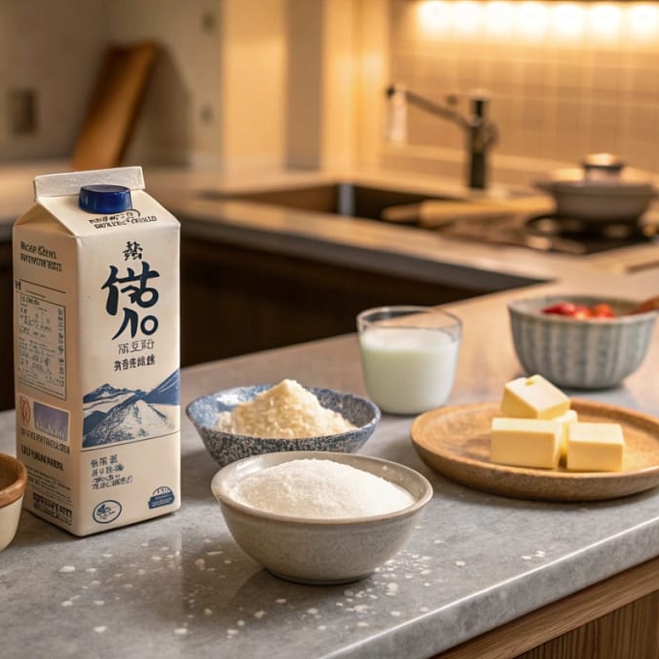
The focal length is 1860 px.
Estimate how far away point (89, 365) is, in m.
1.23
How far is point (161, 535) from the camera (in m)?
1.29
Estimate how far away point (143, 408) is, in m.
1.26
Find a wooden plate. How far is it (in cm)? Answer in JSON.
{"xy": [475, 468], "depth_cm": 137.1}
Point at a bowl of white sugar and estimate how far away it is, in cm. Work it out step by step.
Pixel: (320, 510)
Endpoints: (220, 507), (420, 512)
Span in the image = √((420 − 220)² + (512 − 507)²) = 200 px
Physical span ≈ 12.9 cm
Distance from the camera = focal length × physical span / span in the image = 1860 × 12.9 / 200 = 120.0 cm
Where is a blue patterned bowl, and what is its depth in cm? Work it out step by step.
Pixel: (260, 446)
Endpoints: (193, 424), (379, 420)
Span in the image = √((379 − 193)² + (424 − 420)²) = 186 px
Physical span ≈ 13.9 cm
Distance from the camera = focal length × physical span / span in the image = 1860 × 13.9 / 186 = 139.0 cm
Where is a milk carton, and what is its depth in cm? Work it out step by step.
Pixel: (96, 351)
Endpoints: (94, 173), (102, 529)
Span in the image = √((102 − 94)² + (529 − 173)²) = 356 px
Physical span ≈ 24.0 cm
Distance from the camera = focal length × physical span / span in the image = 1860 × 24.0 / 356 = 125.4 cm
